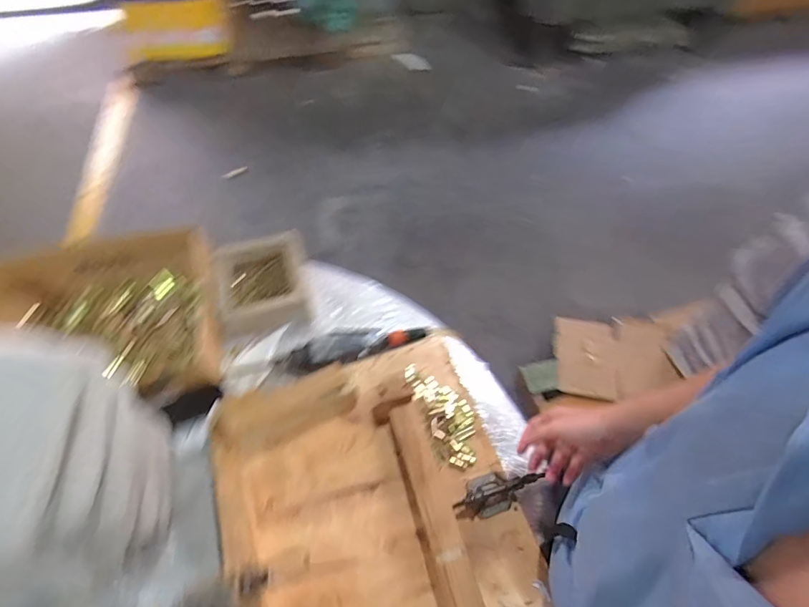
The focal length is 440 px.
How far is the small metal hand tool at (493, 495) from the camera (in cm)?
66.9
